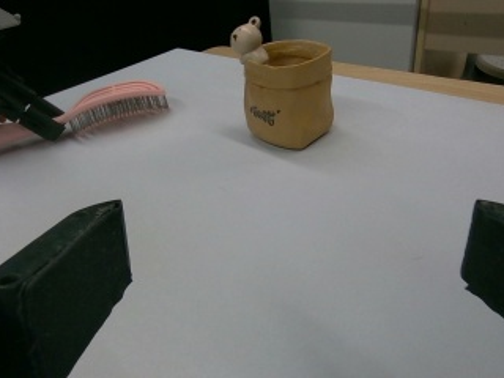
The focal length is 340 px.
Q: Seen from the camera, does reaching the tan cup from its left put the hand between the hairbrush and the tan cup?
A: Yes
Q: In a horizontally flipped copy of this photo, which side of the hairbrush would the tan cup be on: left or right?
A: Left
